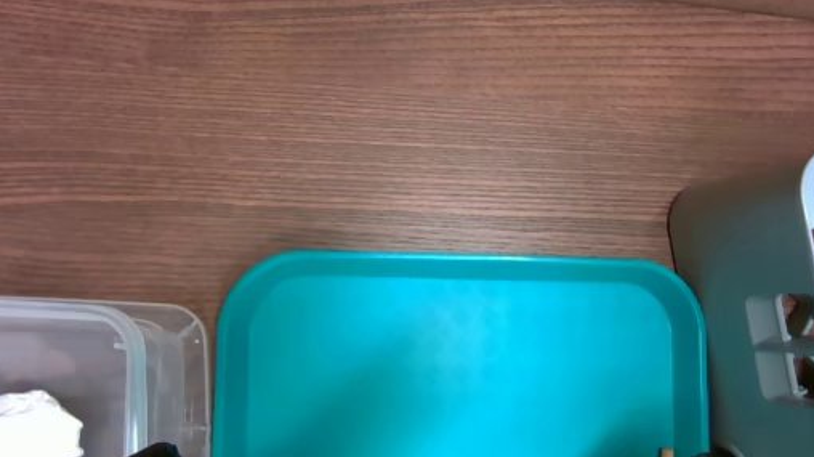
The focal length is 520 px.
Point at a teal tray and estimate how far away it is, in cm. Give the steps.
Location: (460, 392)
Edges: (215, 413), (705, 413)
Span in the image = 705 - 215 = 490 px
Real span ≈ 29.9 cm
Distance from the camera = focal length * real span / span in the image = 520 * 29.9 / 490 = 31.7 cm
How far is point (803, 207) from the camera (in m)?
0.26
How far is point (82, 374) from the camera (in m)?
0.29
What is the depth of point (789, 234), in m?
0.27
